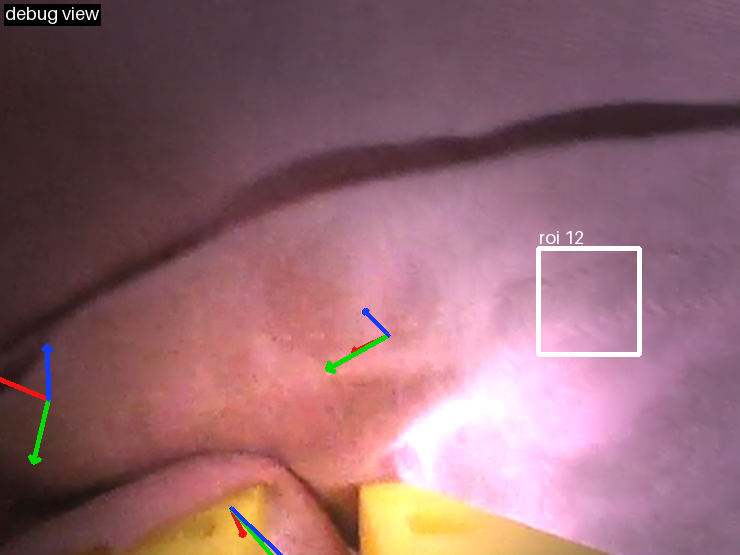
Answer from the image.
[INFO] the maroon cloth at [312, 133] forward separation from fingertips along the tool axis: 1.0 cm.
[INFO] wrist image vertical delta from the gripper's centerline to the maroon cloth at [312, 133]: Up 4.3 cm.
